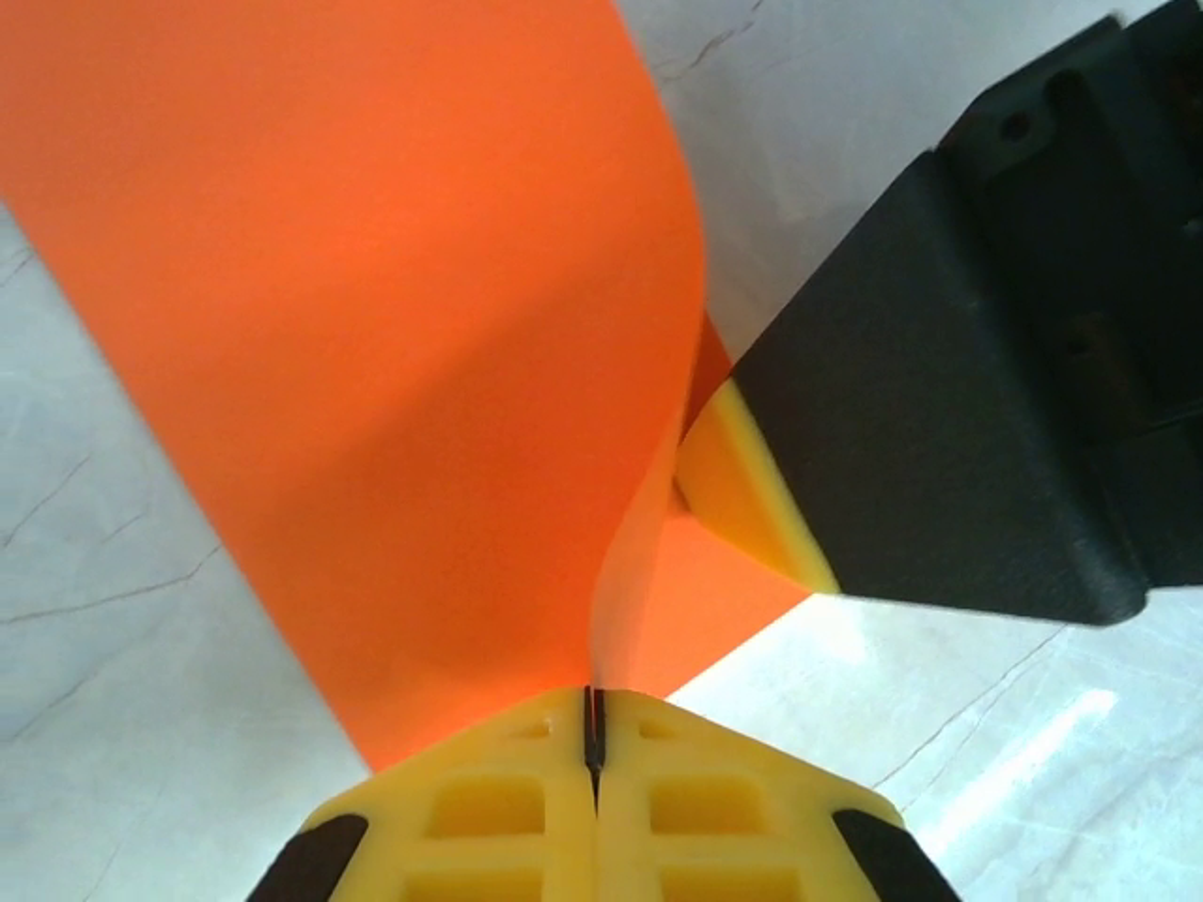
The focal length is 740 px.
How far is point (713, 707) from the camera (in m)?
0.145
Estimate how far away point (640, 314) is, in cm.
13.9
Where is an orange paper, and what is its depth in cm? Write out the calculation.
Location: (373, 245)
Endpoints: (124, 382), (687, 382)
Apparent size = 687 - 124 = 563 px
Actual size ≈ 9.6 cm
Depth = focal length · actual size / apparent size = 740 · 9.6 / 563 = 12.6 cm
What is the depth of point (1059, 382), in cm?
8.5
